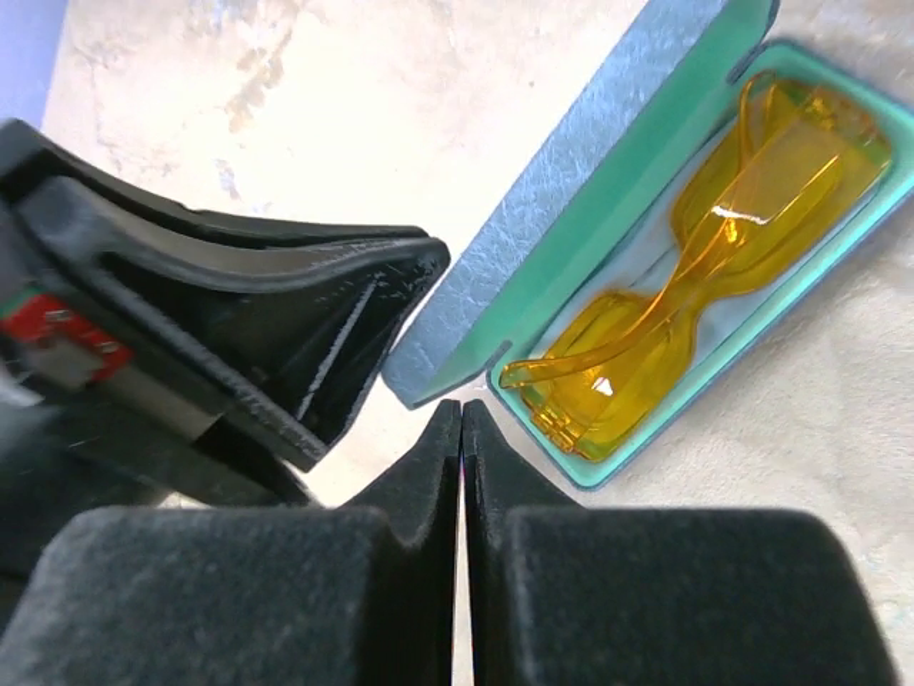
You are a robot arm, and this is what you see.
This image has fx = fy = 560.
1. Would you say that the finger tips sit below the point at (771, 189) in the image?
Yes
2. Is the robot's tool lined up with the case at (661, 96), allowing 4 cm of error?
No
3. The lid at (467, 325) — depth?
Approximately 16.4 cm
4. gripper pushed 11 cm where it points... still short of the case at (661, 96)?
No
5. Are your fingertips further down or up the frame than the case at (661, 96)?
Down
